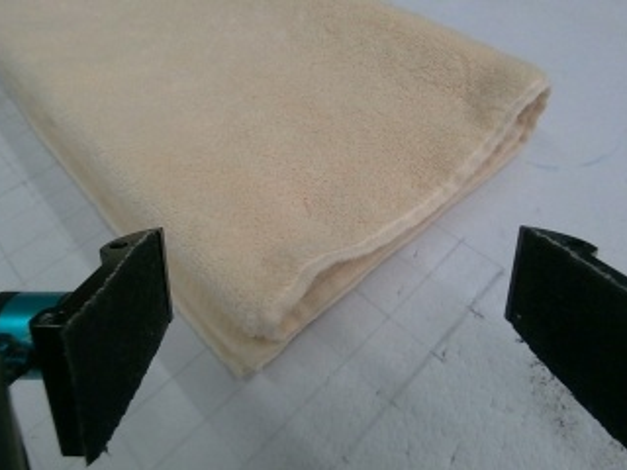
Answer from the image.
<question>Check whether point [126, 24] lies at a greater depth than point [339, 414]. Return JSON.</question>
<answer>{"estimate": true}</answer>
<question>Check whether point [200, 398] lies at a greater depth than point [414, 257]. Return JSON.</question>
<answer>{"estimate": false}</answer>
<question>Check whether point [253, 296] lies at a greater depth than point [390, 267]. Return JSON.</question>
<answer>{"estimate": false}</answer>
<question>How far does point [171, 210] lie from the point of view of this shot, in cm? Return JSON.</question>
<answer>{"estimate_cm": 15.1}</answer>
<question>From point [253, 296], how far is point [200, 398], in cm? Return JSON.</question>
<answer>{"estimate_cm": 4.5}</answer>
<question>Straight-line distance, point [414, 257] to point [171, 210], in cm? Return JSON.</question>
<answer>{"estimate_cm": 9.8}</answer>
